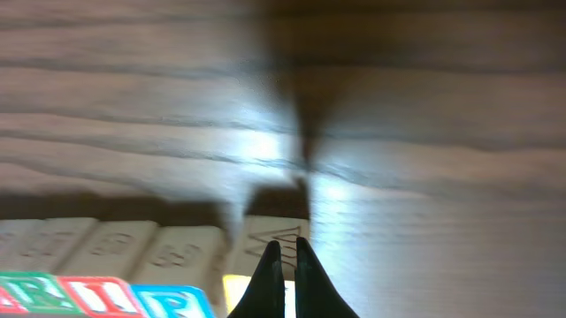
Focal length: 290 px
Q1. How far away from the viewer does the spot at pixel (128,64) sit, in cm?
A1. 9.3 centimeters

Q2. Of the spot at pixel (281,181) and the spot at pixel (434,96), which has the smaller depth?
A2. the spot at pixel (434,96)

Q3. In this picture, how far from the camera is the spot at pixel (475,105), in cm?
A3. 8.7 centimeters

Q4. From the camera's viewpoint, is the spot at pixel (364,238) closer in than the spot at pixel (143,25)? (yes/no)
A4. no

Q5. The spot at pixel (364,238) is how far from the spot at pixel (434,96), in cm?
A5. 6.5 centimeters

